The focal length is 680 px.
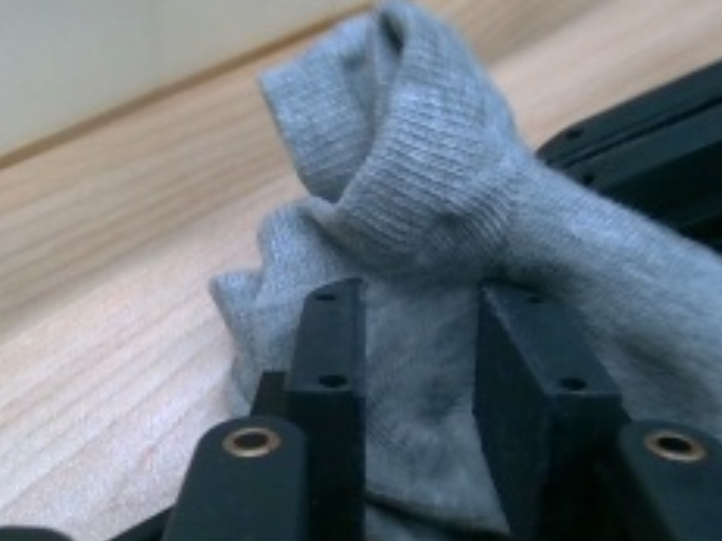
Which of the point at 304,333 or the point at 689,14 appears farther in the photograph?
the point at 689,14

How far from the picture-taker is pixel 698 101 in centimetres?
9.7

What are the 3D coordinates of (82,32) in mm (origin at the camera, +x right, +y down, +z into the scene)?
(-59, -50, 144)

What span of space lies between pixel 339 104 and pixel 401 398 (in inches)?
1.70

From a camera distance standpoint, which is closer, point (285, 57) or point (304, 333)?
point (304, 333)

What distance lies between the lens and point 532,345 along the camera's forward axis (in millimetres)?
77

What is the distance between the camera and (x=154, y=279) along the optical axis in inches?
5.46

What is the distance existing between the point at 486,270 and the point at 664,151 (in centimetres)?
2.9

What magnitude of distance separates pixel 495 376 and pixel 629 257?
2.2 centimetres

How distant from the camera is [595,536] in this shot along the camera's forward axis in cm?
6.8

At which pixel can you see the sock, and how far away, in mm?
(429, 179), 88 mm

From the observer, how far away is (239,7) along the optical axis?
0.171 metres

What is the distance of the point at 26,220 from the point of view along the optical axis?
0.145 m

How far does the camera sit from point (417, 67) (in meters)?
0.091

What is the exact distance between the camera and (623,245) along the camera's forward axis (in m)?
0.084

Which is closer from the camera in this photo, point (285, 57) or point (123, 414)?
point (123, 414)

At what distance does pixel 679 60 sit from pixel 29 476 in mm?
210

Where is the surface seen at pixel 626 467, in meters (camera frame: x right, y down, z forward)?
(0.025, 0.018, 0.062)
